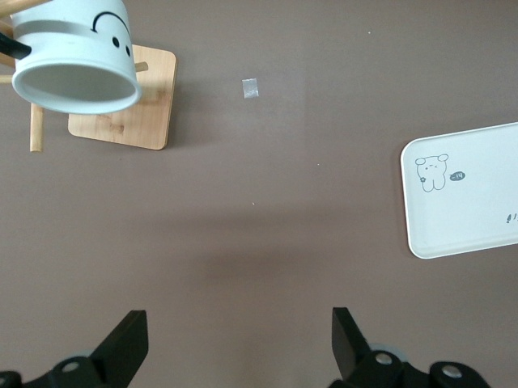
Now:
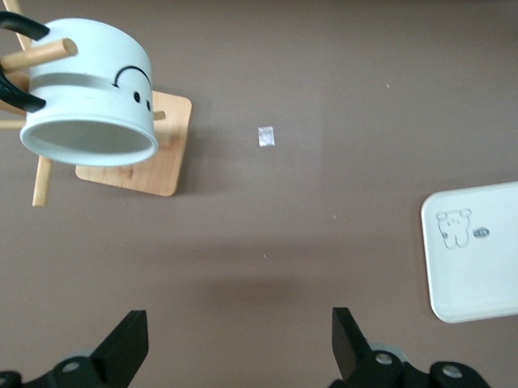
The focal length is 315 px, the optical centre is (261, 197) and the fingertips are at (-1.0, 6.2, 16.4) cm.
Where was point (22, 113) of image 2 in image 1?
[11, 60]
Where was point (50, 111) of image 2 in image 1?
[36, 56]
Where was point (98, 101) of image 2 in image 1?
[79, 46]
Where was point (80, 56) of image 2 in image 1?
[58, 3]
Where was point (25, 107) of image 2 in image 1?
[13, 53]
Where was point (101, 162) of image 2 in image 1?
[89, 109]
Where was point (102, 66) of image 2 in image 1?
[79, 12]
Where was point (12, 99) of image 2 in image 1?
[1, 46]
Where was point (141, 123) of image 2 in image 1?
[122, 67]
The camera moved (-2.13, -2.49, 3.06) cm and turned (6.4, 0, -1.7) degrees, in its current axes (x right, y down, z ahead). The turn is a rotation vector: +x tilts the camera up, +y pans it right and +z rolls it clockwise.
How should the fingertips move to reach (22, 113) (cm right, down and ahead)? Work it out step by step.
Match in image 1: (11, 60)
Lens distortion: small
With the camera's turn undone = (11, 60) rotated by (-6.4, 0, 1.7) degrees = (25, 93)
Disparity in y = 93 - 113 = -20 px
Pixels from centre = 93 - 197 = -104 px
Depth = (focal length * move down - pixels from centre * move ahead) / disparity = (315 * (-2.49) - (-104) * 3.06) / (-20) = (-784.35 - (-318.24)) / (-20) = -466.11 / (-20) = 23.3 cm
Right of the camera ~ -17.9 cm
Down from the camera ~ -6.3 cm
Offset = (right, down, depth) - fingertips = (-17.9, -6.3, 23.3) - (-1.0, 6.2, 16.4) = (-16.9, -12.5, 6.9) cm
Between the fingers? no
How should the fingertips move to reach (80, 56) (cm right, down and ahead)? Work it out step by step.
Match in image 1: (58, 3)
Lens distortion: small, but the point shifts too little to triangulate reliably
Depth ~ 21.7 cm
Right of the camera ~ -12.6 cm
Down from the camera ~ -9.8 cm
Offset = (right, down, depth) - fingertips = (-12.6, -9.8, 21.7) - (-1.0, 6.2, 16.4) = (-11.6, -16.0, 5.3) cm
Between the fingers? no
